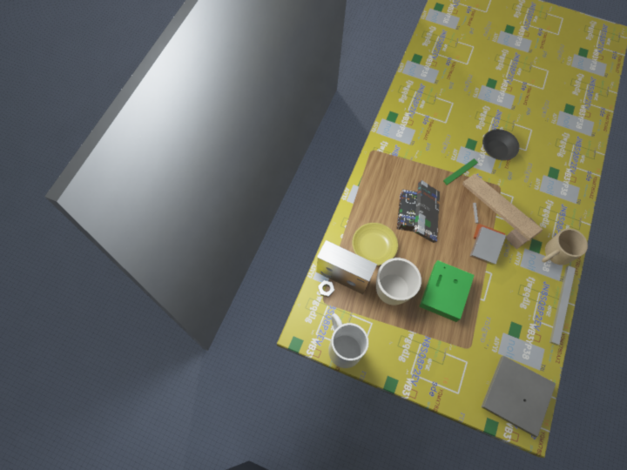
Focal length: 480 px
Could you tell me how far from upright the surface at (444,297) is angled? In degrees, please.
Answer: About 90 deg
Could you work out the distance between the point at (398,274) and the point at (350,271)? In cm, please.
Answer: About 16 cm
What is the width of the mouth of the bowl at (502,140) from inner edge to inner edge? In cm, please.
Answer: About 9 cm
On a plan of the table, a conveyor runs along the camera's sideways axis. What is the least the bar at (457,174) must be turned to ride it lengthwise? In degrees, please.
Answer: About 37 deg
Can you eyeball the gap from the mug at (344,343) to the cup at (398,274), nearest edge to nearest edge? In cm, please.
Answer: About 10 cm
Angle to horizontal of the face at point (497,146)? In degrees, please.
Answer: About 0 deg
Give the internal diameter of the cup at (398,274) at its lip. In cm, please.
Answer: About 9 cm
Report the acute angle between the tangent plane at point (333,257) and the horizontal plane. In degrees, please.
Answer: About 0 deg
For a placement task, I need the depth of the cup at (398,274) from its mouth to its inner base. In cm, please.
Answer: About 8 cm
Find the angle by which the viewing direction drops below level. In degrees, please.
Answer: About 67 deg
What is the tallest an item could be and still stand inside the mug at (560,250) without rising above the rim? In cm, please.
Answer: About 6 cm
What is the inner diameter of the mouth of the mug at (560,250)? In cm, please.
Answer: About 6 cm
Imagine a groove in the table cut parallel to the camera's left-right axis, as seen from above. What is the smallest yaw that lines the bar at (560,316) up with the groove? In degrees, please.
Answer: About 67 deg
